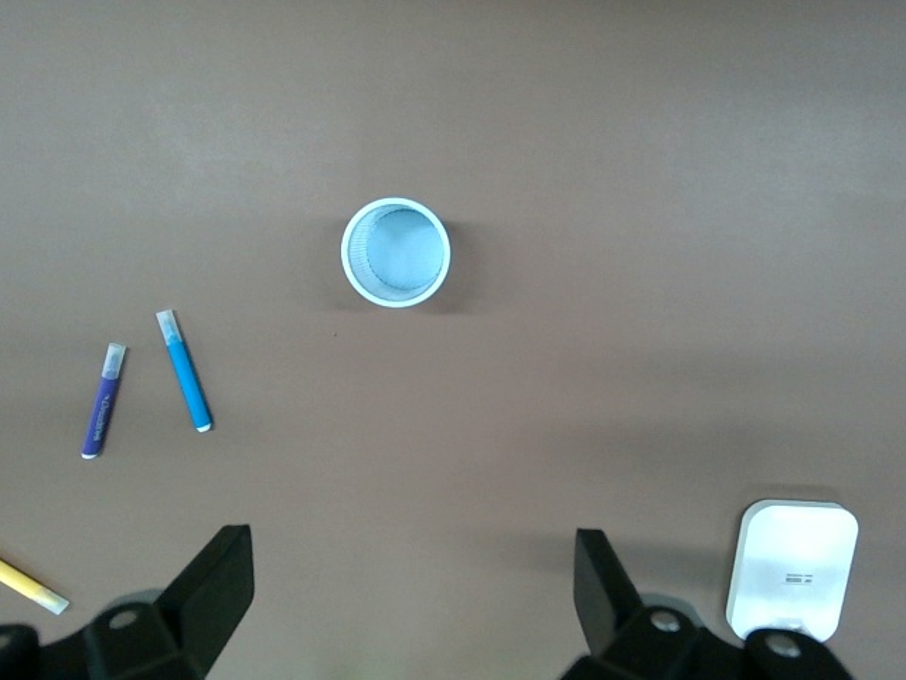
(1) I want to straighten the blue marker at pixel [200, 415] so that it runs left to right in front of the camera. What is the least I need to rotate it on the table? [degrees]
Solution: 74 deg
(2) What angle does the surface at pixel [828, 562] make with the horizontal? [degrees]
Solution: 1 deg
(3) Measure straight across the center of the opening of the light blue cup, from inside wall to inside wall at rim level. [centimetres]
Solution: 8.1 cm
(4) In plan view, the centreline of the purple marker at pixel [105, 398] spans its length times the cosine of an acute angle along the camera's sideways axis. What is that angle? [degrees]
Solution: 70 deg
